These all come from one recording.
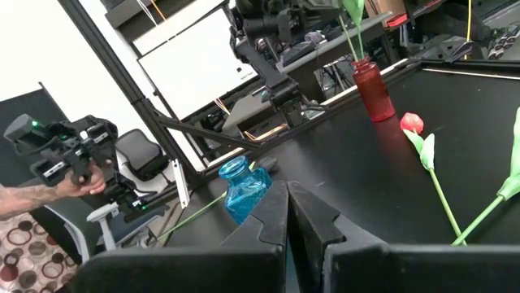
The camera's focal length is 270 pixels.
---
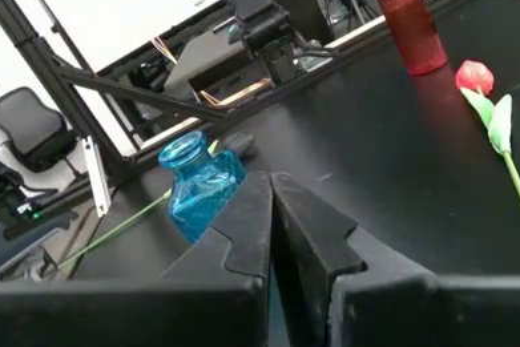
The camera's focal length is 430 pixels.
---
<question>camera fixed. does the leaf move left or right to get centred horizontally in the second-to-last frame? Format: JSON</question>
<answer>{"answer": "left"}</answer>
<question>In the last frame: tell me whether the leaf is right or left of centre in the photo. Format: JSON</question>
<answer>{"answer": "right"}</answer>
